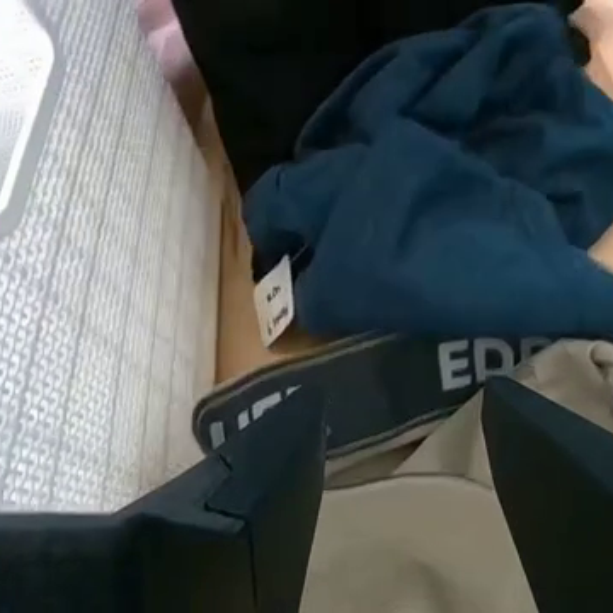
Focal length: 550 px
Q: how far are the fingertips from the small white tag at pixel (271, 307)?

7.1 inches.

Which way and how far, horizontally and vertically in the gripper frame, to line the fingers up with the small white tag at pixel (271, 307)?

2.2 inches left, 1.5 inches down.

